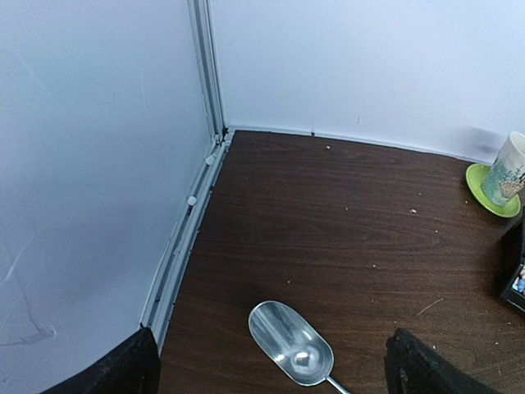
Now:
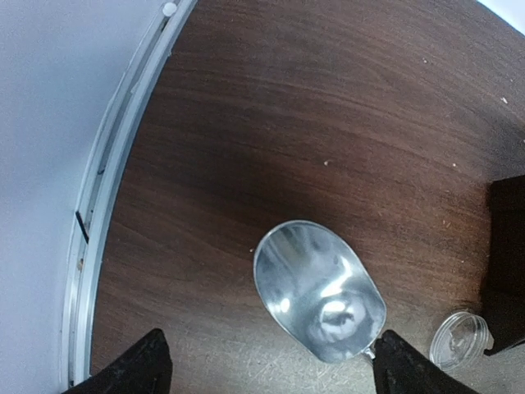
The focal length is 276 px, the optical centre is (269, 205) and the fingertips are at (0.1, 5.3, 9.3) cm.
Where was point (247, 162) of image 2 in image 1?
[246, 287]
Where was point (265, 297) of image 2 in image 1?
[260, 346]
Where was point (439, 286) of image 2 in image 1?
[379, 340]
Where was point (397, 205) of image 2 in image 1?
[336, 297]
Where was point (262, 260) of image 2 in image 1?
[253, 324]
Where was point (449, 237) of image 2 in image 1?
[379, 309]
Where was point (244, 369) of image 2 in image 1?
out of view
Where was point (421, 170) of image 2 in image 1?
[349, 274]
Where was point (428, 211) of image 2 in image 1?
[359, 296]
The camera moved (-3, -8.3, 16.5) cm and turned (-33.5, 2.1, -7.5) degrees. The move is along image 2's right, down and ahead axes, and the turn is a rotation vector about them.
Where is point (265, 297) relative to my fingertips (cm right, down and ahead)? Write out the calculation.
In image 1: (260, 346)
Lens distortion: too large to triangulate
Estimated depth ≈ 14.0 cm
Right of the camera ≈ -0.2 cm
Down from the camera ≈ 4.9 cm
Offset = (right, down, depth) − fingertips = (-0.2, 4.9, 14.0) − (0.1, 5.3, 9.3) = (-0.3, -0.4, 4.7) cm
Would the fingertips close on that exact spot? no
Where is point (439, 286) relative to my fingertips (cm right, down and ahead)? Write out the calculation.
In image 1: (379, 340)
Lens distortion: too large to triangulate
Estimated depth ≈ 20.8 cm
Right of the camera ≈ 15.2 cm
Down from the camera ≈ 7.2 cm
Offset = (right, down, depth) − fingertips = (15.2, 7.2, 20.8) − (0.1, 5.3, 9.3) = (15.1, 1.9, 11.5) cm
Would the fingertips close on that exact spot? no
